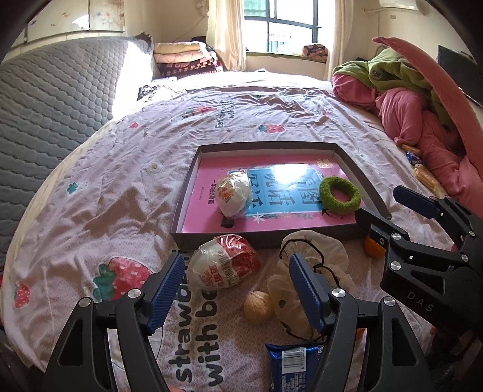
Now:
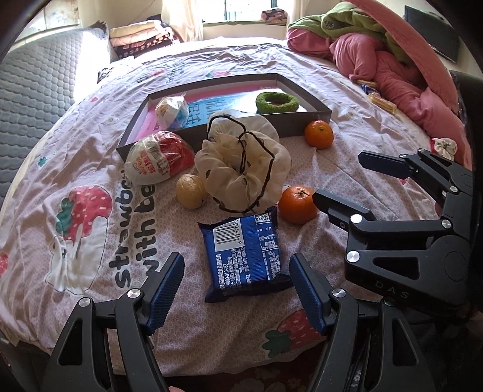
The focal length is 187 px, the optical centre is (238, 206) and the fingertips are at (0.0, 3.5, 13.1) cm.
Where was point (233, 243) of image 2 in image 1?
[297, 368]
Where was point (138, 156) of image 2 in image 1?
[206, 269]
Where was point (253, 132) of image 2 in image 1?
[331, 268]
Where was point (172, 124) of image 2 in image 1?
[236, 214]
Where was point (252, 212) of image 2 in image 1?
[315, 343]
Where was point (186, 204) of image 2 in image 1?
[252, 320]
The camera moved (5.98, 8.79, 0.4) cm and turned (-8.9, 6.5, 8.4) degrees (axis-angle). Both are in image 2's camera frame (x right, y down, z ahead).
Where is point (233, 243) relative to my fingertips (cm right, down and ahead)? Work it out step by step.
Same point in image 1: (297, 368)
Lens distortion: too large to triangulate
Depth by eye ≈ 13.3 cm
Right of the camera = (x − centre x) × depth ÷ focal length = (233 − 238) × 13.3 ÷ 187 = -0.4 cm
Down from the camera = (y − centre y) × depth ÷ focal length = (243 − 206) × 13.3 ÷ 187 = 2.6 cm
Offset = (right, down, depth) − fingertips = (-0.4, 2.6, 13.3) − (0.0, 3.5, 13.1) = (-0.4, -0.9, 0.2) cm
If I closed now, would that point be between the fingertips? yes
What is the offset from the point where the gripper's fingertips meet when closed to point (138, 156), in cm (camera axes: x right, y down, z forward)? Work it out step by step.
Same point in image 1: (206, 269)
Lens distortion: too large to triangulate
Depth by eye ≈ 16.2 cm
Right of the camera ≈ -10.0 cm
Down from the camera ≈ -5.0 cm
Offset = (right, down, depth) − fingertips = (-10.0, -5.0, 16.2) − (0.0, 3.5, 13.1) = (-10.0, -8.5, 3.1) cm
If I closed now, would that point be between the fingertips? no
